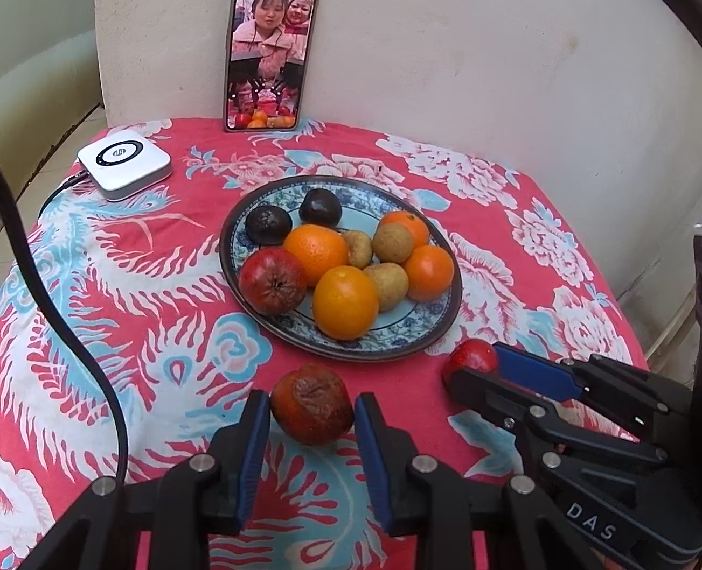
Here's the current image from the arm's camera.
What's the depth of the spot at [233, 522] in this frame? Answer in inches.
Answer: 2 inches, roughly.
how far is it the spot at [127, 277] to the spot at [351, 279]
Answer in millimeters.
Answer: The distance is about 127 millimeters.
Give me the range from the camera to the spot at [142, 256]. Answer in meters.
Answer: About 0.17 meters from the camera.
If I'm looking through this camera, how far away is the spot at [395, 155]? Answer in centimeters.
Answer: 33 centimeters from the camera.
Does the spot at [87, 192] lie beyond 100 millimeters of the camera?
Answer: Yes.
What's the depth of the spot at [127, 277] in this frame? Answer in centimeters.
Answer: I'd estimate 16 centimeters.
